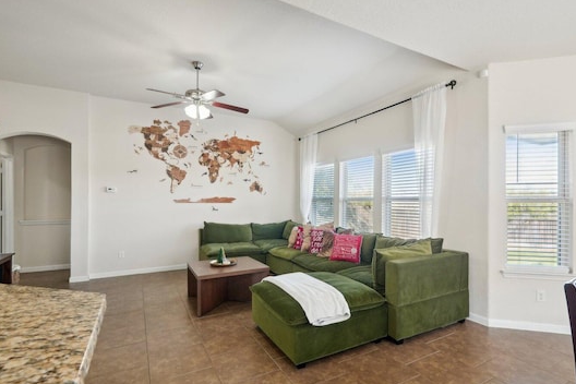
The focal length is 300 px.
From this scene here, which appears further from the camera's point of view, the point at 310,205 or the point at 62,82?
the point at 310,205

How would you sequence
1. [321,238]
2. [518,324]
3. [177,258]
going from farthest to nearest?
[177,258] → [321,238] → [518,324]

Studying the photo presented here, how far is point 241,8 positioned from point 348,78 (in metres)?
1.83

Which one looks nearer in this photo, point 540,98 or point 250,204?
point 540,98

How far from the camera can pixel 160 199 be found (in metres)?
5.45

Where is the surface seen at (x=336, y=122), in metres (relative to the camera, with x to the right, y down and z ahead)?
(0.88, -1.22, 5.28)

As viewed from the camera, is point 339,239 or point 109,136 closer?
point 339,239

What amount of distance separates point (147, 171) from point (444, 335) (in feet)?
16.5

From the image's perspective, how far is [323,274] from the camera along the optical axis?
312cm

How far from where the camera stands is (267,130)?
20.9 ft

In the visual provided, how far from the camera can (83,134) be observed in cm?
485

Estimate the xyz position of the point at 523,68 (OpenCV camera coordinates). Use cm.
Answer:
(235, -123, 288)

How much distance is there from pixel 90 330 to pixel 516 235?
11.5ft

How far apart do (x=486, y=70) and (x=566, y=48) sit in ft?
2.09

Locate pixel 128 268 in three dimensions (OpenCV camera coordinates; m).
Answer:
(-2.67, 1.30, 5.20)

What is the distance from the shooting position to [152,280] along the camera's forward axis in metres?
4.80

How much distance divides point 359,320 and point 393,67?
2.85m

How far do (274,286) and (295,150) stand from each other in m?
4.27

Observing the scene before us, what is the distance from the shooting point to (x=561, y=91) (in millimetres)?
2753

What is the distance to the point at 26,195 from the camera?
5.50 meters

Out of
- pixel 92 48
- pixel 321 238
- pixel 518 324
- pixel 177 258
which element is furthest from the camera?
pixel 177 258

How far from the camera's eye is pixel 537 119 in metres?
2.82

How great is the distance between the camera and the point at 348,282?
2.82 meters
